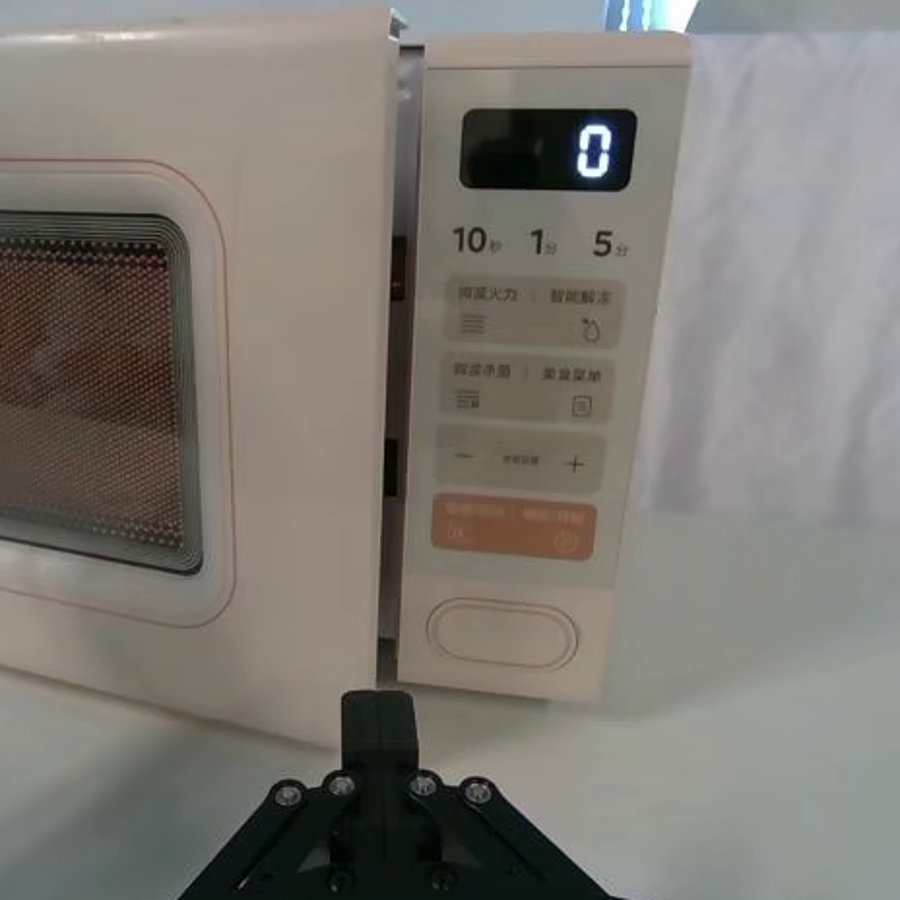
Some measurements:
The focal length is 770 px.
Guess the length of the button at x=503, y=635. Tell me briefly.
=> 2.3 inches.
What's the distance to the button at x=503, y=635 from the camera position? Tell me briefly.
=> 11.6 inches, roughly.
